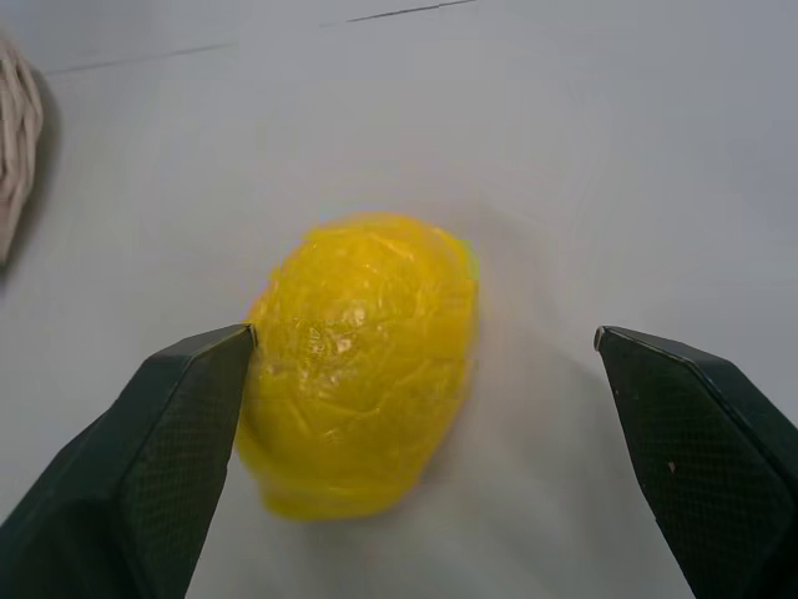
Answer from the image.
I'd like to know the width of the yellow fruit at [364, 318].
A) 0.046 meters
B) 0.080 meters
A) 0.046 meters
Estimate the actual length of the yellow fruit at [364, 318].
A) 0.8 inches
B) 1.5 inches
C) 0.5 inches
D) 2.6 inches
D) 2.6 inches
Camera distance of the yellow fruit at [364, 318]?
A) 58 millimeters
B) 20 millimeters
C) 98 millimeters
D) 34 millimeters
C) 98 millimeters
